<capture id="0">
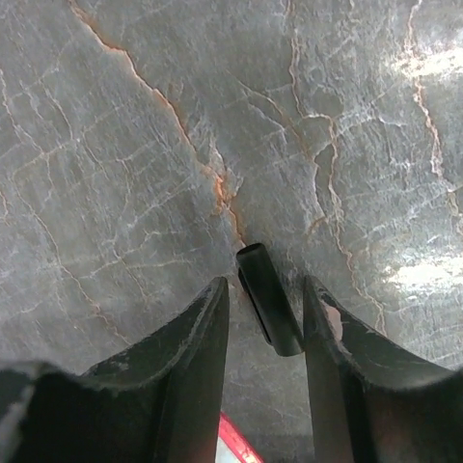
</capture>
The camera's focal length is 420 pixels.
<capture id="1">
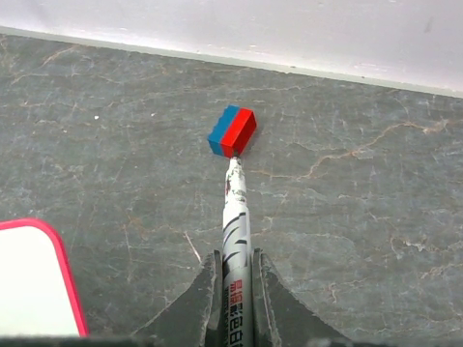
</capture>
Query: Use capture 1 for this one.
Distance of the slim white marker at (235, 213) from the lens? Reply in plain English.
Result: The distance between the camera and the slim white marker at (235, 213) comes out to 15.4 centimeters.
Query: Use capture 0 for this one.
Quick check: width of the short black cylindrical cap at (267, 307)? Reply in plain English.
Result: The physical width of the short black cylindrical cap at (267, 307) comes out to 1.2 centimeters.
